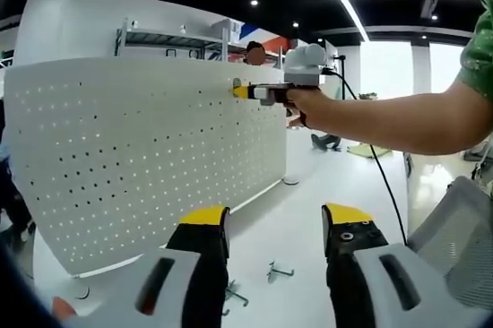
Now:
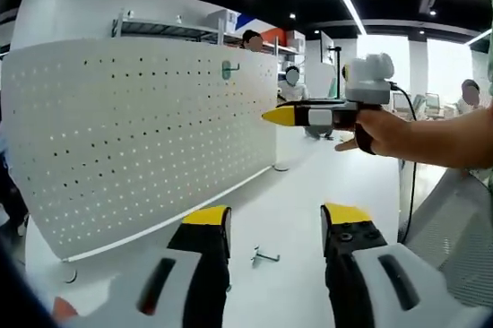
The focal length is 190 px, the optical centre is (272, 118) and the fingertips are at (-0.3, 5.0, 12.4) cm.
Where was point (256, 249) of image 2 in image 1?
[271, 265]
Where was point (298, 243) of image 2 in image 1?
[309, 256]
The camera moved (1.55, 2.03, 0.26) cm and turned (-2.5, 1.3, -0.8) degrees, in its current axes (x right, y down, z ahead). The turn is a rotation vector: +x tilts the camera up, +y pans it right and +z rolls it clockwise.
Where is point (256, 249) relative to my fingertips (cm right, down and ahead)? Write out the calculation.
Match in image 1: (271, 265)
Lens distortion: too large to triangulate
Estimated depth ≈ 27.2 cm
Right of the camera ≈ -2.9 cm
Down from the camera ≈ 22.9 cm
Offset = (right, down, depth) − fingertips = (-2.9, 22.9, 27.2) − (-0.3, 5.0, 12.4) = (-2.6, 17.9, 14.8) cm
Between the fingers? no
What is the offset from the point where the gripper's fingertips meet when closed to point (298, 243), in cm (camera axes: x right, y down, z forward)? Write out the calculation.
Match in image 1: (309, 256)
Lens distortion: too large to triangulate
Estimated depth ≈ 29.8 cm
Right of the camera ≈ 4.9 cm
Down from the camera ≈ 23.4 cm
Offset = (right, down, depth) − fingertips = (4.9, 23.4, 29.8) − (-0.3, 5.0, 12.4) = (5.2, 18.4, 17.4) cm
Between the fingers? no
